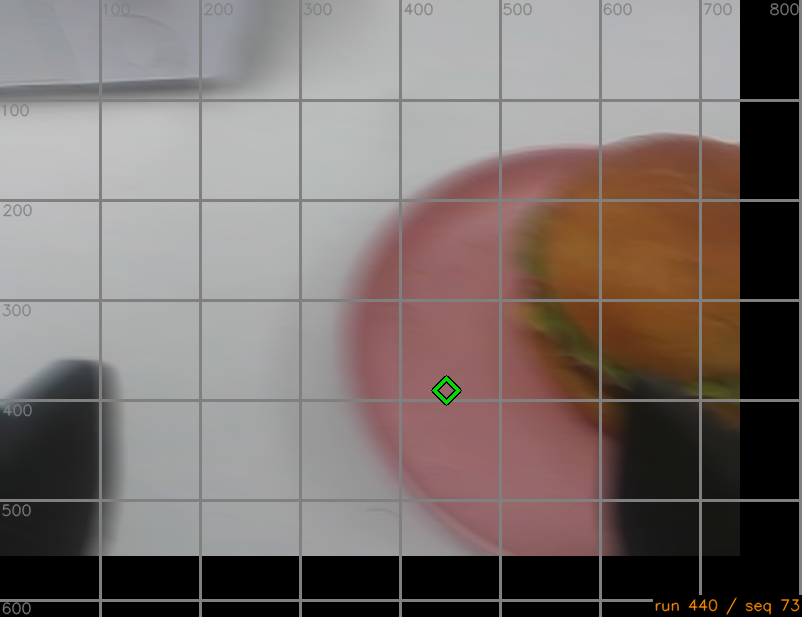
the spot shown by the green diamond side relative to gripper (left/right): right
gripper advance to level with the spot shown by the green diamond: 24 centimetres
